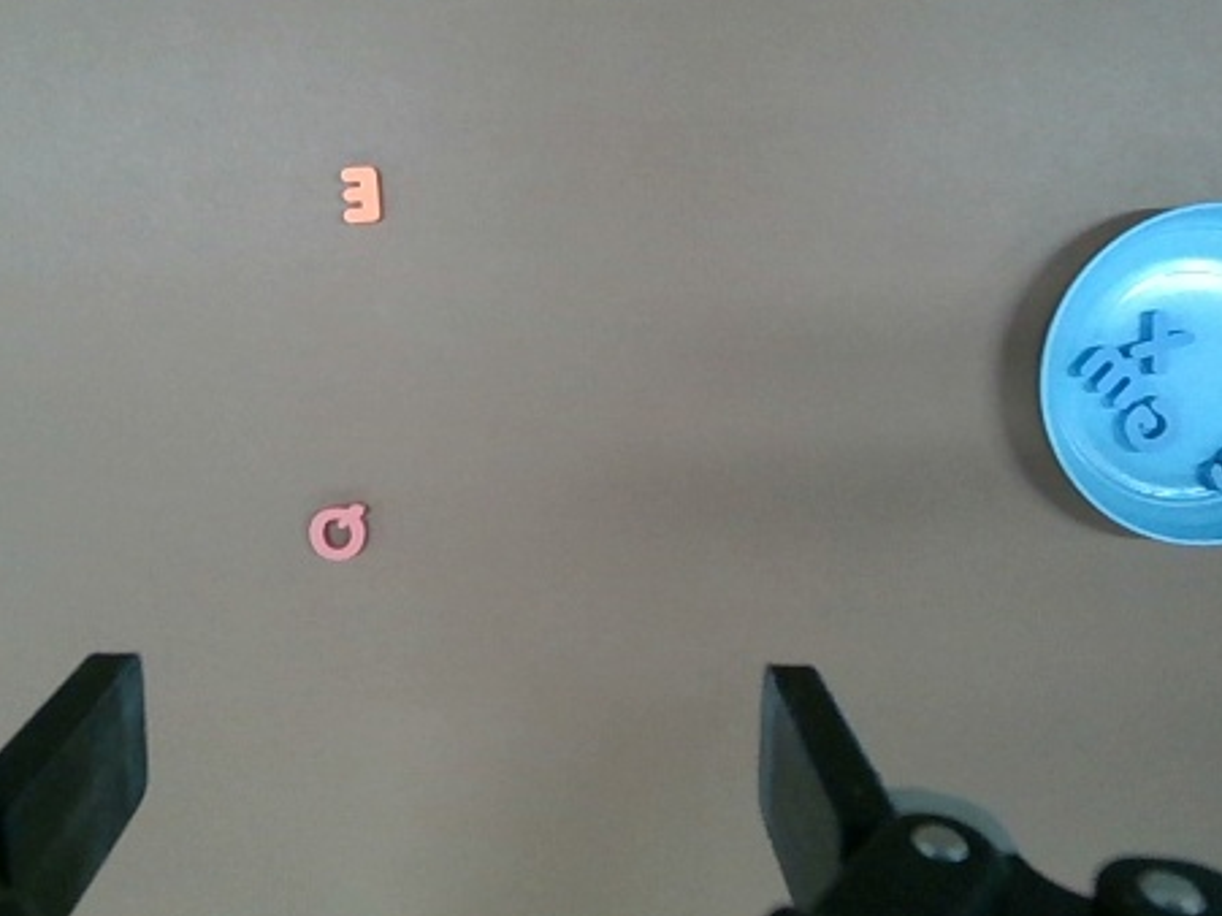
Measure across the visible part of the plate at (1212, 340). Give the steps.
Physical size ≈ 19.6 cm
Edge pixels: (1209, 204), (1209, 543)
Size in the image = 543 - 204 = 339 px
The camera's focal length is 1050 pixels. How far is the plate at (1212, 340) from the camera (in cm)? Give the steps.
Depth = focal length × physical size / size in the image = 1050 × 19.6 / 339 = 60.7 cm
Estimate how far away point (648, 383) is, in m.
0.622
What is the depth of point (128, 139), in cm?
61.1
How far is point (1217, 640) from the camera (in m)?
0.633
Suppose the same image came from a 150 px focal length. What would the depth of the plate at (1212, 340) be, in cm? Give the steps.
Depth = focal length × physical size / size in the image = 150 × 19.6 / 339 = 8.7 cm
